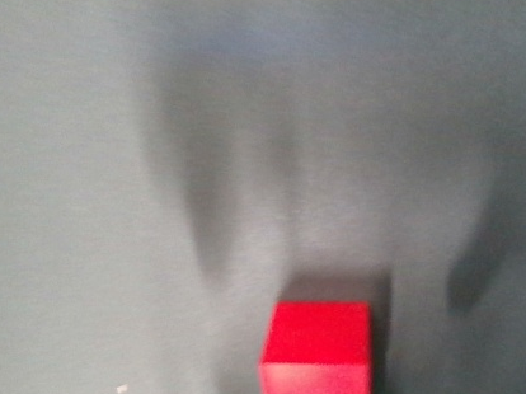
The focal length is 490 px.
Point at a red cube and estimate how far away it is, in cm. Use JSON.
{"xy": [315, 360], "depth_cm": 14.8}
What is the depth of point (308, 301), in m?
0.18
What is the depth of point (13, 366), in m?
0.22
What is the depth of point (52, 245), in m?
0.18
